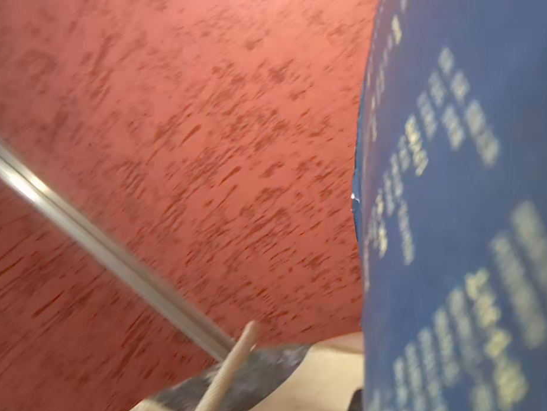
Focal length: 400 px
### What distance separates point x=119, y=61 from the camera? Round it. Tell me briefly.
Around 70 cm.

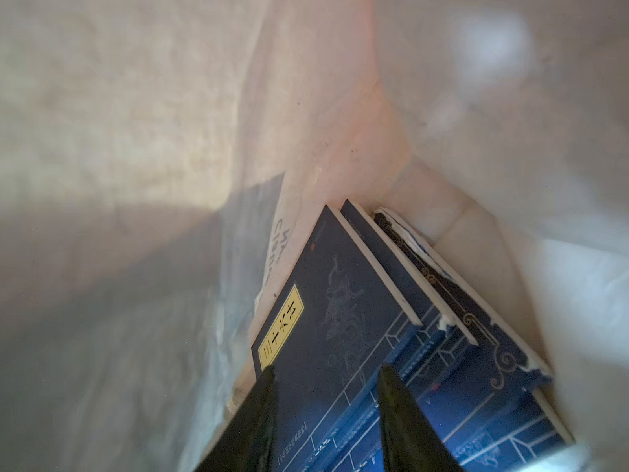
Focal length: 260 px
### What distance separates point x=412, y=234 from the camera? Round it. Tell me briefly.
Around 18 cm.

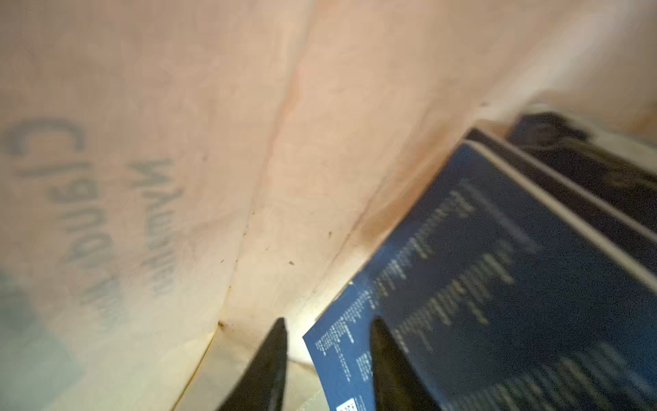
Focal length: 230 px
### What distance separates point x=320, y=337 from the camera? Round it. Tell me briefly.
Around 17 cm.

